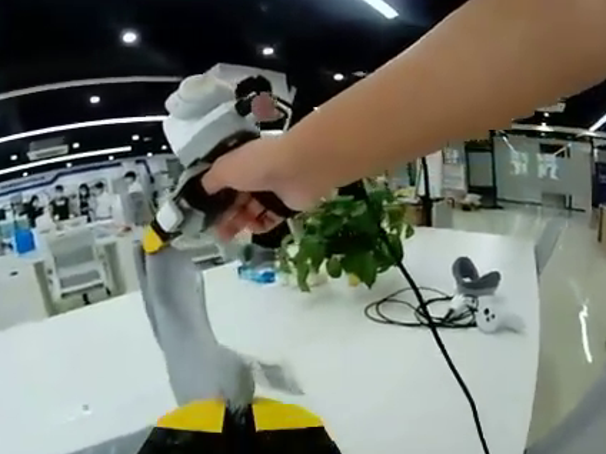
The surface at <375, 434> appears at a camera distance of 0.349 m.
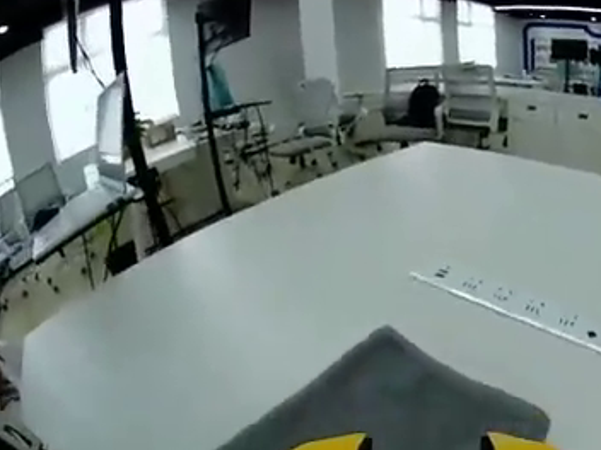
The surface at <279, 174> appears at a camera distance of 3.684 m.
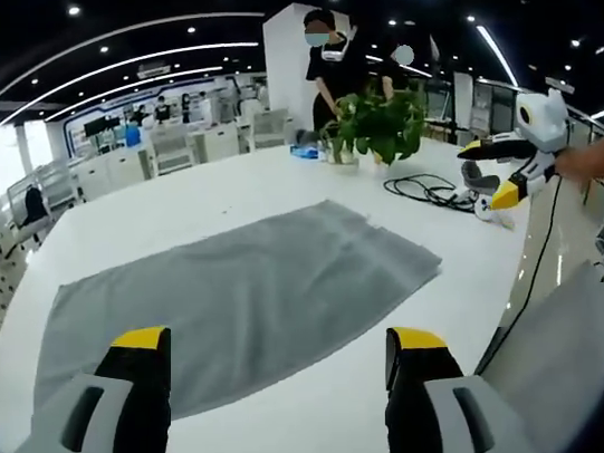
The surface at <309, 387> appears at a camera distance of 0.216 m.
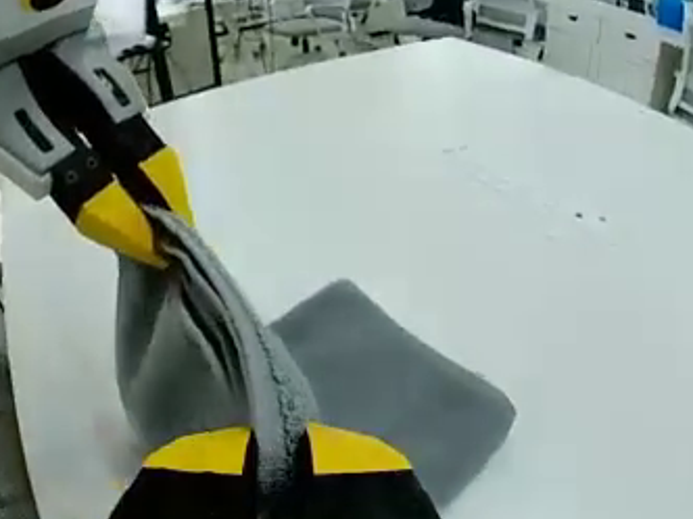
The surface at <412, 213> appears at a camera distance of 0.486 m.
